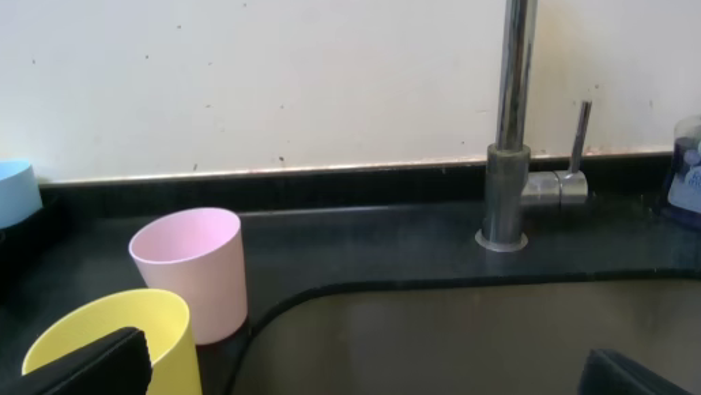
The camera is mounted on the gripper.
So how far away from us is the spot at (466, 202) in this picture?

Approximately 498 mm.

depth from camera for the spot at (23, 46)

Approximately 460 mm.

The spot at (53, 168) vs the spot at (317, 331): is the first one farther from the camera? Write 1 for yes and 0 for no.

1

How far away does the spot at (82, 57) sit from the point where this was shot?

Approximately 462 mm.

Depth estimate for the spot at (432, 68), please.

Approximately 454 mm.

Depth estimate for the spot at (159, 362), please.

Approximately 209 mm.

